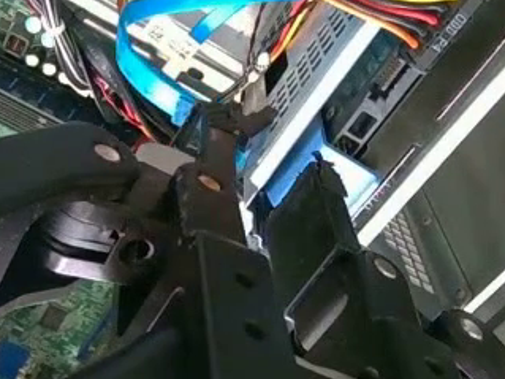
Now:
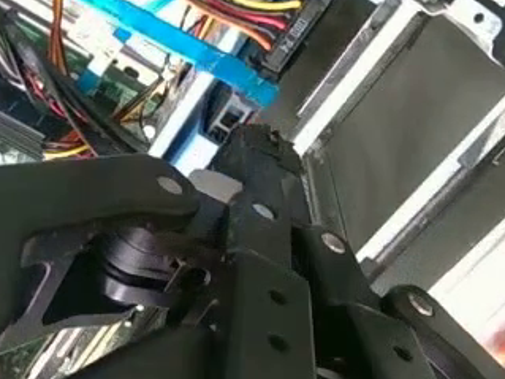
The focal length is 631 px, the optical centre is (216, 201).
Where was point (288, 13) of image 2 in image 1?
[442, 6]
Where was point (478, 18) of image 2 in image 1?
out of view
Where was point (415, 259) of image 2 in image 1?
out of view
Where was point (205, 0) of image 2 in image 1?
out of view
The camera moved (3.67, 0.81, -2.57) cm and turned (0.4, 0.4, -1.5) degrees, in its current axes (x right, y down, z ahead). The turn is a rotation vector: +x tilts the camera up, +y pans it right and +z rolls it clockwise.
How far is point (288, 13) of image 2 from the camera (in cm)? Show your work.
In image 1: (442, 6)
Lens distortion: small
With the camera's turn undone = (442, 6) rotated by (-0.4, -0.4, 1.5) degrees = (442, 17)
Parallax in x = 442 - 288 = 154 px
Pixels from centre = 442 - 216 = 226 px
Depth = (focal length × move right - pixels from centre × move ahead) / parallax = (631 × 3.67 - 226 × (-2.57)) / 154 = (2315.77 - (-580.82)) / 154 = 2896.59 / 154 = 18.8 cm
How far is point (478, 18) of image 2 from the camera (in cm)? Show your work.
In image 1: out of view, so can't triangulate
Depth by eye ≈ 18.4 cm
